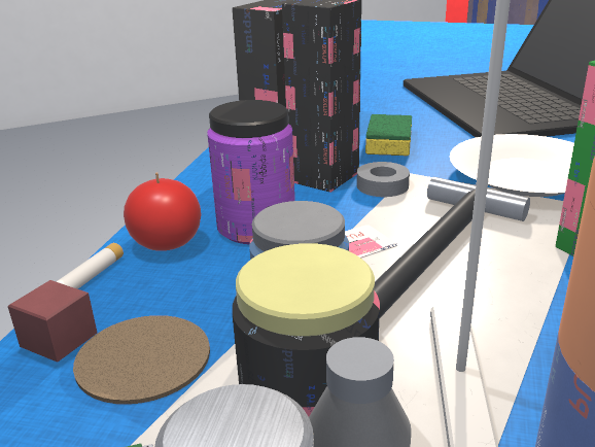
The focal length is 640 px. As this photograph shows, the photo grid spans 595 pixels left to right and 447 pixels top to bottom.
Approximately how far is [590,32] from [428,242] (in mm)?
656

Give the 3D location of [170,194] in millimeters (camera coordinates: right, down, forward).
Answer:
(-121, -28, 624)

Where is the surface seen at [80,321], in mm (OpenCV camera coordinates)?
(-171, 78, 516)

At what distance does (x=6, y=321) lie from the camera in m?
1.893

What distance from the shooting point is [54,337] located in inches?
19.49

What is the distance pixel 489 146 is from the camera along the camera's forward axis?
0.380 meters

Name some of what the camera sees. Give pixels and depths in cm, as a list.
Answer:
- box (323, 88): 71.8 cm
- sponge (388, 135): 86.1 cm
- jar (249, 163): 61.6 cm

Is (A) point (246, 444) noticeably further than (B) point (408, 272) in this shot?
No

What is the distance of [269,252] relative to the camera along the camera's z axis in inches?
15.93

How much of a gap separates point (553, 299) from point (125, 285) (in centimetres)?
38.7

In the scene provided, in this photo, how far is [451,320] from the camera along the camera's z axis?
513 mm

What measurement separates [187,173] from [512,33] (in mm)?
1071

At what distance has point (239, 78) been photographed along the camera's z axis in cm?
79.9

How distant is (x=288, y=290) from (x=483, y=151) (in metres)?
0.142

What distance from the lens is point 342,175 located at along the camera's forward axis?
2.572ft

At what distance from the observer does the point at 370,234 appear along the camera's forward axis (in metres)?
0.671
